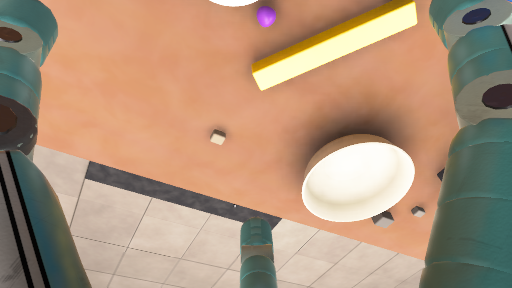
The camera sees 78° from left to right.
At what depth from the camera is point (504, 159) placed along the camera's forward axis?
0.058m

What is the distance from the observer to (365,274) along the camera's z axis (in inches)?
82.90

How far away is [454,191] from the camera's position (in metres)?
0.060

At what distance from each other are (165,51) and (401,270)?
7.526 feet

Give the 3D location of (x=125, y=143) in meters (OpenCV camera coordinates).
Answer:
(-0.138, -0.001, 0.337)

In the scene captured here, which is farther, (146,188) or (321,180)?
(146,188)

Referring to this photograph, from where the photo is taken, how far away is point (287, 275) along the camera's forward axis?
6.700 feet

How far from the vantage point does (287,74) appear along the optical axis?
0.279m

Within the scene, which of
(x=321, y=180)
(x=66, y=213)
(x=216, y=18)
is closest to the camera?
(x=216, y=18)

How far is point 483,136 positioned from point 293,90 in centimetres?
25.4

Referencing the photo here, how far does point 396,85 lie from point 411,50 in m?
0.036

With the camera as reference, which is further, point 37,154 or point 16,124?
point 37,154

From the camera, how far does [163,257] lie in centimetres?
182.0

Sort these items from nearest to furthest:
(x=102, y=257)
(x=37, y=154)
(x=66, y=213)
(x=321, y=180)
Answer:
(x=321, y=180) → (x=37, y=154) → (x=66, y=213) → (x=102, y=257)

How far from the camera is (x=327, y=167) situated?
1.216 ft

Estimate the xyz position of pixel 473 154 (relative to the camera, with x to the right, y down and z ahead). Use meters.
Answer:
(0.042, 0.002, 0.062)

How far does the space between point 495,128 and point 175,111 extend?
0.286 meters

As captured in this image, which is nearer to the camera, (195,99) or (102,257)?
(195,99)

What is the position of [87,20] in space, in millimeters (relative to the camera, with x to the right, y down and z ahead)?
(-136, -100, 258)

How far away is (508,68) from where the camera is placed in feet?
0.233

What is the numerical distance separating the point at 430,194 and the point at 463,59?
0.398m

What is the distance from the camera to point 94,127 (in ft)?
1.056

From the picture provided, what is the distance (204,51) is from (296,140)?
5.43 inches
